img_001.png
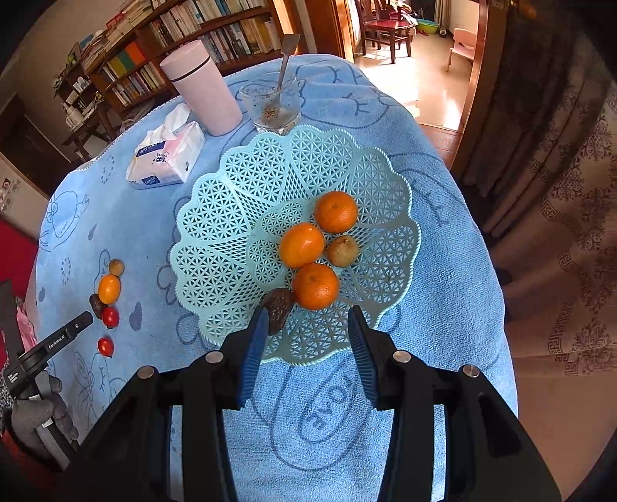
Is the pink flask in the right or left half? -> left
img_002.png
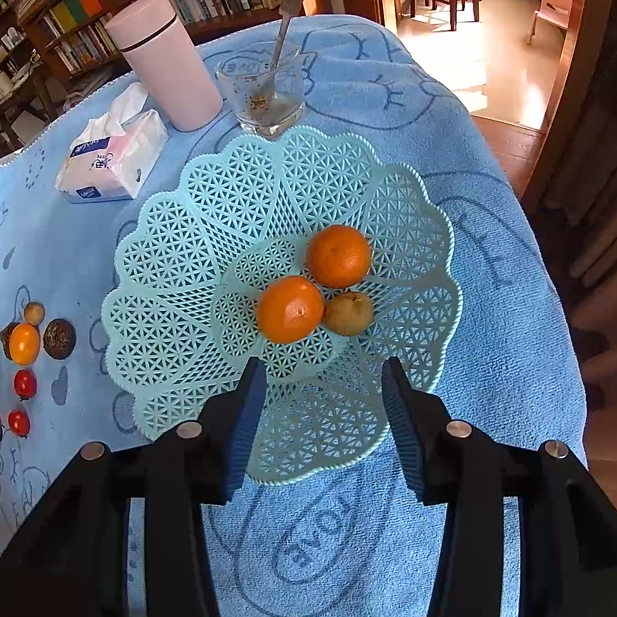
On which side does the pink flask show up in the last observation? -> left
